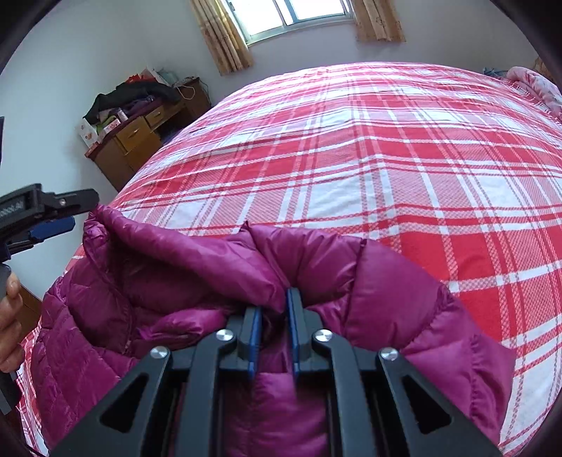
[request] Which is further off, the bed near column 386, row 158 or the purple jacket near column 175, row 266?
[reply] The bed.
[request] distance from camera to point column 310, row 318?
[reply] 89 millimetres.
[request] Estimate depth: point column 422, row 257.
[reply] 108 millimetres.
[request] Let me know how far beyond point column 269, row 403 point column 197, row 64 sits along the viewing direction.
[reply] 1345 millimetres.
